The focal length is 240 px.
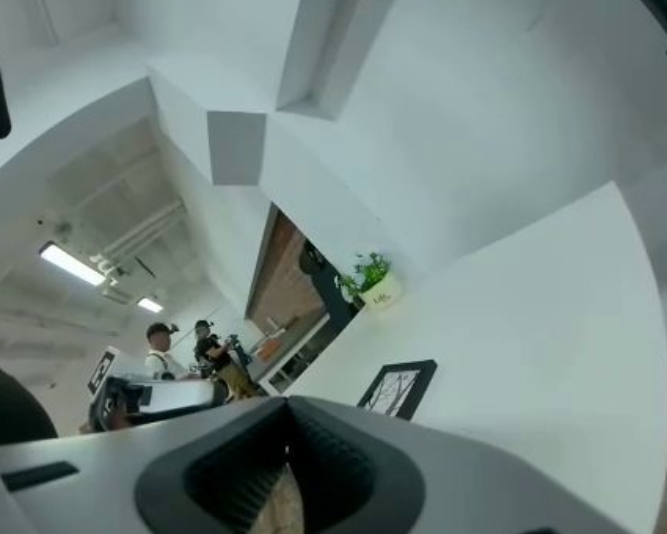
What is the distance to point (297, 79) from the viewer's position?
649 mm

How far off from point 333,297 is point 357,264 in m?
0.57

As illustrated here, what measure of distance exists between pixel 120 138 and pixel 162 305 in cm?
400.2

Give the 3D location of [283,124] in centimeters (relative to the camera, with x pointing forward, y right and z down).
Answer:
(69.3, -14.7, -45.6)

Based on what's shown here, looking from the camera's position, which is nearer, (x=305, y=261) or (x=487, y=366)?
(x=487, y=366)

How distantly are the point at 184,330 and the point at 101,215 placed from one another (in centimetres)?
320.2

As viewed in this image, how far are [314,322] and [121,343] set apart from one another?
202.59 inches

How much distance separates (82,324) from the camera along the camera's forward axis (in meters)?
2.93

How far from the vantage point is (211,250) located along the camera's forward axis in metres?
3.00

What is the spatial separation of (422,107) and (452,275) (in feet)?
1.44

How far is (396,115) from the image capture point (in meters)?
0.63

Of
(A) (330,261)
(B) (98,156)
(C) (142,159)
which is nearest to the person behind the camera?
(A) (330,261)

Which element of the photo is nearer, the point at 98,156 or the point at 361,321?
the point at 361,321

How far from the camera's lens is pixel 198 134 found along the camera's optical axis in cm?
75.4

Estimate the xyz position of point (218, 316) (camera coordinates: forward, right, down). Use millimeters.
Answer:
(4620, -2436, 1049)

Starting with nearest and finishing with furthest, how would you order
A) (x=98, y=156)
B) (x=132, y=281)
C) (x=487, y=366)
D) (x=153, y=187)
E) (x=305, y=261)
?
(x=487, y=366)
(x=305, y=261)
(x=98, y=156)
(x=153, y=187)
(x=132, y=281)

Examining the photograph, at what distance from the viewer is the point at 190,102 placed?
644mm

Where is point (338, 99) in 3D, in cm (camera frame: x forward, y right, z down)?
(70.5, 3.0, -54.6)

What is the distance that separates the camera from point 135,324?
13.353 feet

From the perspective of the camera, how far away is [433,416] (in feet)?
0.80

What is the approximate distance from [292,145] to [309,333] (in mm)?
1218

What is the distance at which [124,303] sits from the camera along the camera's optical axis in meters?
3.01

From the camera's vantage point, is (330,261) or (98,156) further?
(98,156)
